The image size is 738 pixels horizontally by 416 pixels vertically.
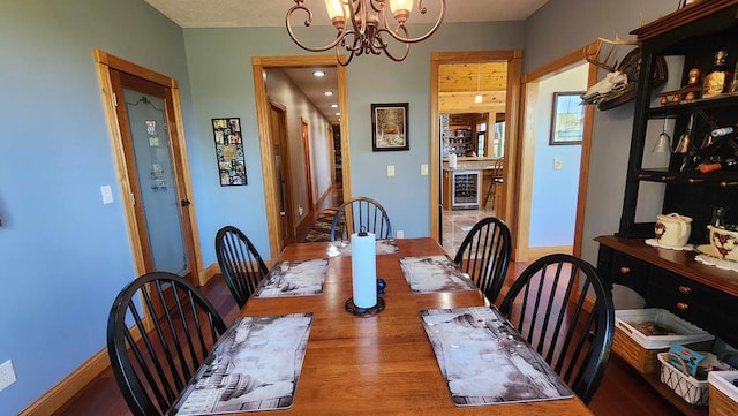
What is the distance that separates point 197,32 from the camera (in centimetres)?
302

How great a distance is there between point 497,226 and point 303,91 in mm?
5321

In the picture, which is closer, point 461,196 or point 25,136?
point 25,136

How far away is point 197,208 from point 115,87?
1.33m

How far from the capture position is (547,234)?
3537 mm

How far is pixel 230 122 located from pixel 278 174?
129 cm

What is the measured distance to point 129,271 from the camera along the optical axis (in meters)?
2.22

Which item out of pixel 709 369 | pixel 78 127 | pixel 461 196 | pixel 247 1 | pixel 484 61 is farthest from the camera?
pixel 461 196

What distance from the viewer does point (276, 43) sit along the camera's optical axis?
9.99 feet

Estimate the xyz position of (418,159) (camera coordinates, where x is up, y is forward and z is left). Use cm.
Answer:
(52, 333, -53)

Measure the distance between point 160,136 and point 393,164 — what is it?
86.3 inches

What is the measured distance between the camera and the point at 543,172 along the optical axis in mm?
3350

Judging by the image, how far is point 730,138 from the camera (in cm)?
144

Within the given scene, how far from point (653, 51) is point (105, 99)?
326 cm

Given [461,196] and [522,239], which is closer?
[522,239]

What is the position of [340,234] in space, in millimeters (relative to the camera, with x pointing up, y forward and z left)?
(-332, 3877, 354)

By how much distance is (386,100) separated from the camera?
3.20 metres

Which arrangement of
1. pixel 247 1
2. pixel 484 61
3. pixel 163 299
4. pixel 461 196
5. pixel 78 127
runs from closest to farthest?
pixel 163 299 → pixel 78 127 → pixel 247 1 → pixel 484 61 → pixel 461 196

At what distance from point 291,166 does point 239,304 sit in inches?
136

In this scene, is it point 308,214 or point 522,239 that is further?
point 308,214

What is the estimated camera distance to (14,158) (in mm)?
1521

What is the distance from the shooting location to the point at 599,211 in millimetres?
2311

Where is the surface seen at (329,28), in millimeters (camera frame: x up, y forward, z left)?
(1765, 3039, 390)
